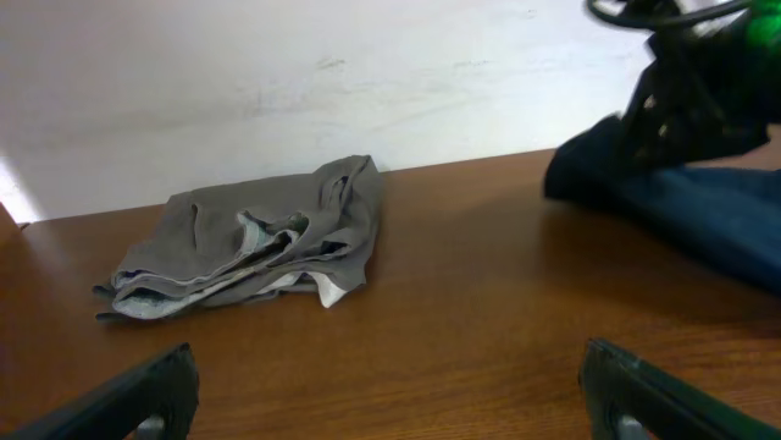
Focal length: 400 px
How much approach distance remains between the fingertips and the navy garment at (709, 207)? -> I'd say 24.2 centimeters.
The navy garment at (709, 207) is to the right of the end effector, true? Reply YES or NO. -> YES
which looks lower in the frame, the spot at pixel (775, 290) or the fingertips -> The fingertips are lower in the frame.
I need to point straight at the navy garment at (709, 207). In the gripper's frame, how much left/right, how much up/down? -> The gripper should go 27.8 centimeters to the right and 6.8 centimeters down.
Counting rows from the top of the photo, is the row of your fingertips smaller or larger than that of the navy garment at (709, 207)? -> The row number is larger for the fingertips.
